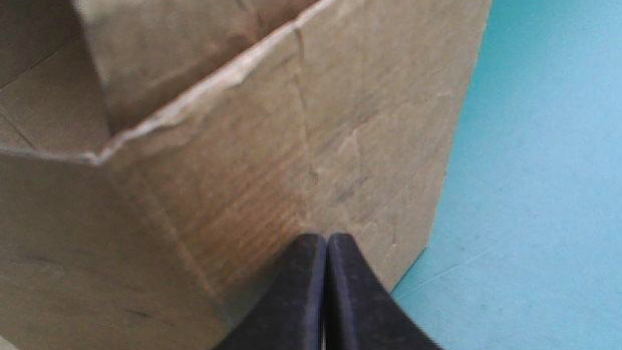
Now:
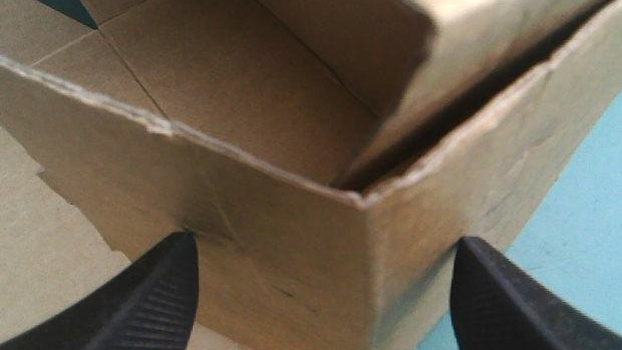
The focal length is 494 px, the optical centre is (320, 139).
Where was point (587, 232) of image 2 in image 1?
[495, 221]
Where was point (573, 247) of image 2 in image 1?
[484, 238]
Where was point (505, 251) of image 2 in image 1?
[419, 255]
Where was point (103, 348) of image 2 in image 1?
on the gripper
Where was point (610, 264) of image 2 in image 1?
[521, 248]
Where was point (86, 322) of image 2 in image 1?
on the gripper
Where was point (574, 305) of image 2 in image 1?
[494, 296]
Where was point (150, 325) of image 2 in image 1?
on the gripper
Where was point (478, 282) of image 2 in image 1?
on the gripper
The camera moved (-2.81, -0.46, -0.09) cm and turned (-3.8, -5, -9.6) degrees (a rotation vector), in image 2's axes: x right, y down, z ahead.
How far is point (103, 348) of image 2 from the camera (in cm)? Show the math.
Match in image 1: it moves with the camera, so can't triangulate
Estimated depth ≈ 7.3 cm
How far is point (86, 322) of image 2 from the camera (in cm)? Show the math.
Match in image 1: it moves with the camera, so can't triangulate
Estimated depth ≈ 7.9 cm
